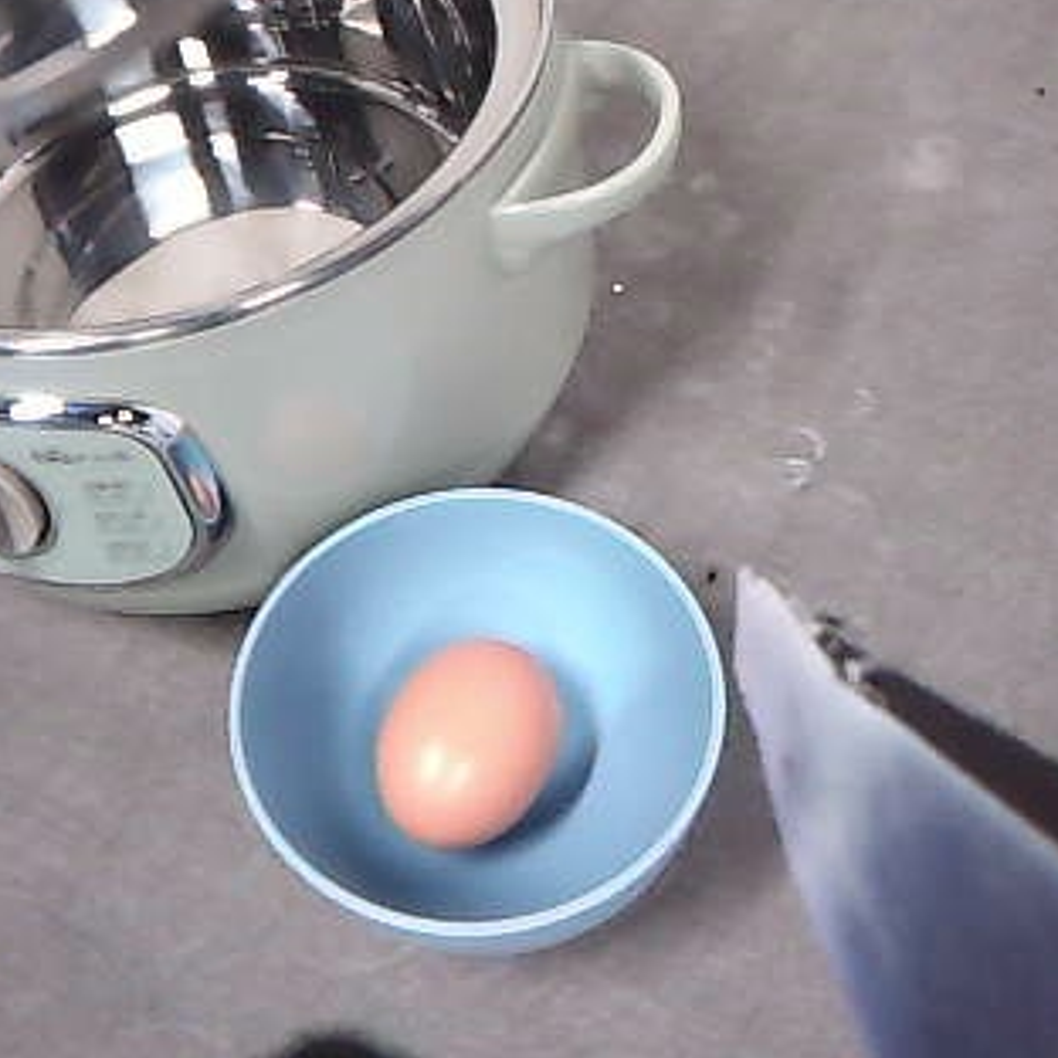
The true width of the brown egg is 0.042 m.
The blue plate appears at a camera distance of 0.403 m.
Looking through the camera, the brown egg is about 0.380 m away.
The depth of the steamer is 0.382 m.
